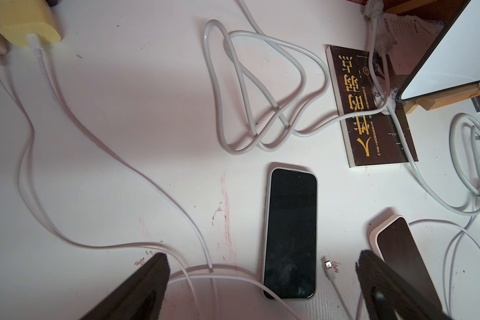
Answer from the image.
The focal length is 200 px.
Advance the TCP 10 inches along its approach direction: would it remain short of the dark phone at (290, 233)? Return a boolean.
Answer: False
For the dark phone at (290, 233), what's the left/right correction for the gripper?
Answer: Right: 0.03 meters.
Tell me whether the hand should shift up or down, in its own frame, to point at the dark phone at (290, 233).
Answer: Down.
